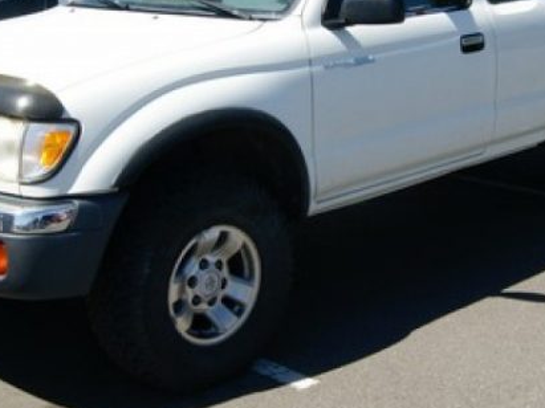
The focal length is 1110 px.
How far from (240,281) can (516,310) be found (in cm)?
152

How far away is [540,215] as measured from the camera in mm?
6882

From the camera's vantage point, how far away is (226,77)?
4.39 meters

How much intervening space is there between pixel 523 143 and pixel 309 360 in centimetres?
192

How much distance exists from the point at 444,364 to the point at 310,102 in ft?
4.09

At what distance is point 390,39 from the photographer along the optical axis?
5005 mm

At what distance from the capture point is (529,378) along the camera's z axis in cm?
457

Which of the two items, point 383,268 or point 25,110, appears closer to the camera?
point 25,110

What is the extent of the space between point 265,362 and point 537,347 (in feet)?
3.92

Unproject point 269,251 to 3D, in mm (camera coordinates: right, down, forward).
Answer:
(-10, 193, 4586)

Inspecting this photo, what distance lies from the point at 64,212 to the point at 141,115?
1.56ft

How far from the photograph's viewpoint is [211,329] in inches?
179

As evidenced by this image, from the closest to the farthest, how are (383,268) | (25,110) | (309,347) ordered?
(25,110) → (309,347) → (383,268)

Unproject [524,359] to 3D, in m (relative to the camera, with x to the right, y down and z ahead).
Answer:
(1.08, 0.67, 4.75)

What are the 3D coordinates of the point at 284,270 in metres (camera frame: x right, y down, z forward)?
(0.05, 0.28, 4.67)

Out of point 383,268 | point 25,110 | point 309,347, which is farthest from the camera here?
point 383,268

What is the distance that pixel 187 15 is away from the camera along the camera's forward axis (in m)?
4.94

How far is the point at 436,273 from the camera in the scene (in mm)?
5852

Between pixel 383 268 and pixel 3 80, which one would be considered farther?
pixel 383 268

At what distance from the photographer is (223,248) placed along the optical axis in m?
4.50

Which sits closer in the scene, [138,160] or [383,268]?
[138,160]

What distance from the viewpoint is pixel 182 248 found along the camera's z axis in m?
4.27

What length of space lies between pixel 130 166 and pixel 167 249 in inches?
14.3
